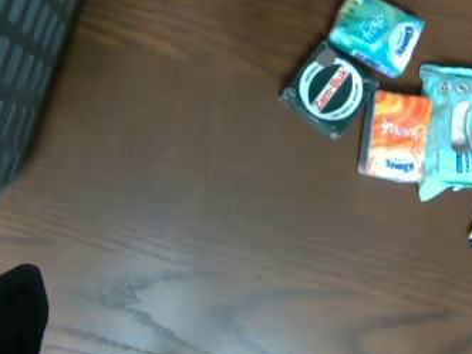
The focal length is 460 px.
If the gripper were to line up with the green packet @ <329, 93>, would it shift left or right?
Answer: With the gripper as reference, the green packet @ <329, 93> sits to the right.
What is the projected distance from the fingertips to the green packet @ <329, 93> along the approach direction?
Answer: Only counting the approach direction, the green packet @ <329, 93> is forward of the fingertip plane by 12.1 in.
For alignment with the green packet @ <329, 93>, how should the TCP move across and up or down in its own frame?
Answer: To center the green packet @ <329, 93> on the tool axis, the gripper moves 2.2 in to the right and 3.0 in down.
